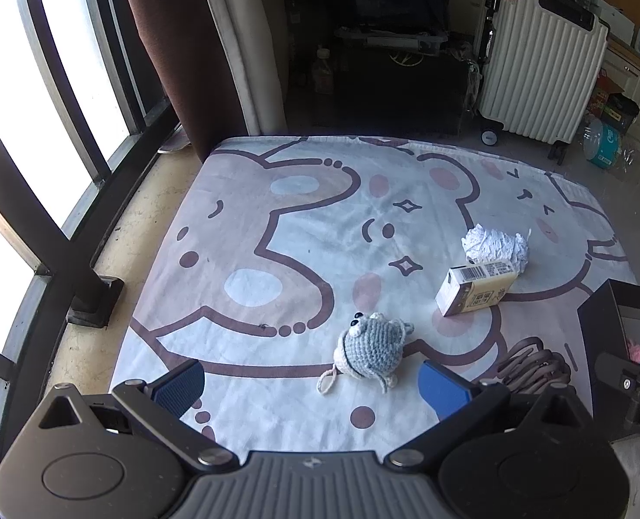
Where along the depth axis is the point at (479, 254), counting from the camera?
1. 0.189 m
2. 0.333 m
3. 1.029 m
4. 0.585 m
2
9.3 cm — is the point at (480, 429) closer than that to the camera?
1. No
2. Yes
2
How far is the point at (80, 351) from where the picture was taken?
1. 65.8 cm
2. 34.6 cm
2
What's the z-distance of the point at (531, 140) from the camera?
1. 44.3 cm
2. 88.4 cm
2
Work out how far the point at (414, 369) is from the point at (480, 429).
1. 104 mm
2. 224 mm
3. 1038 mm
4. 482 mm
2
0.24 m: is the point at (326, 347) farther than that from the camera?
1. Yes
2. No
1
